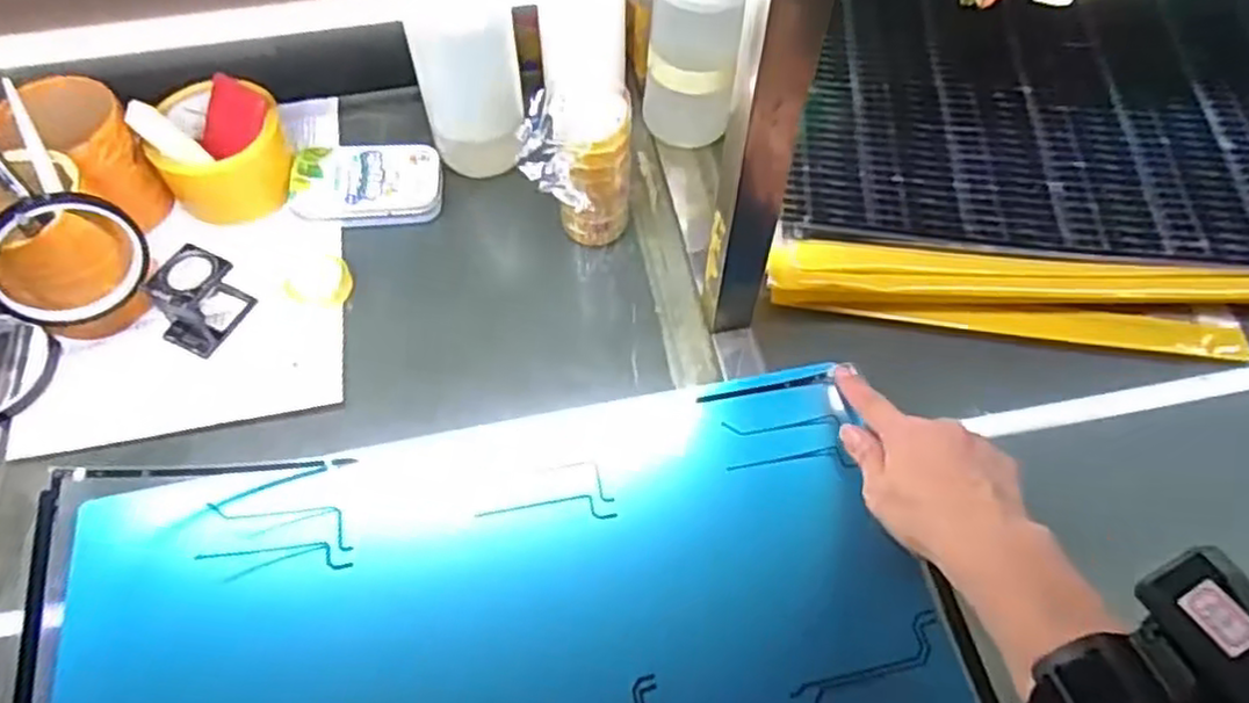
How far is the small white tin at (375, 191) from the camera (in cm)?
60.7
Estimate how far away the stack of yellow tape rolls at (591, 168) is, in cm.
55.3
